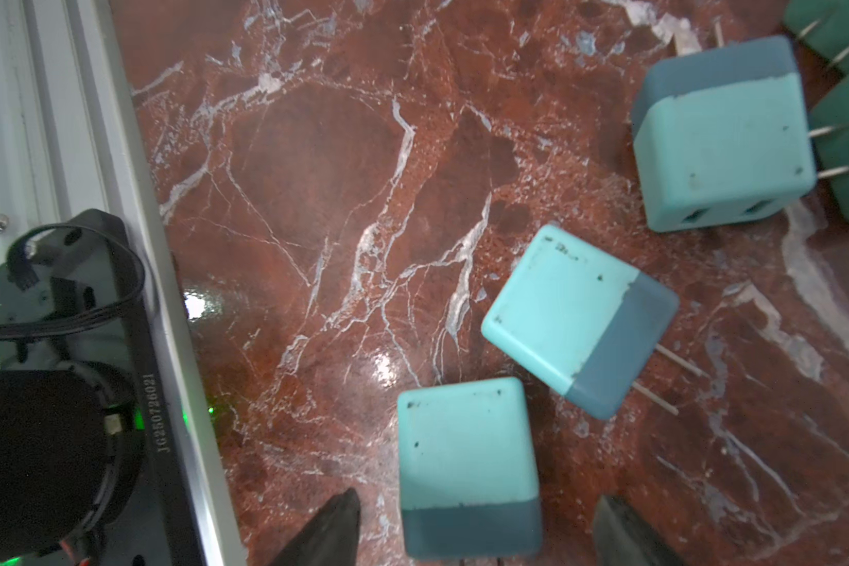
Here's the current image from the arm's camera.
The Euclidean distance from the gripper fingertips to the black plate near 153,427 is 14 cm.
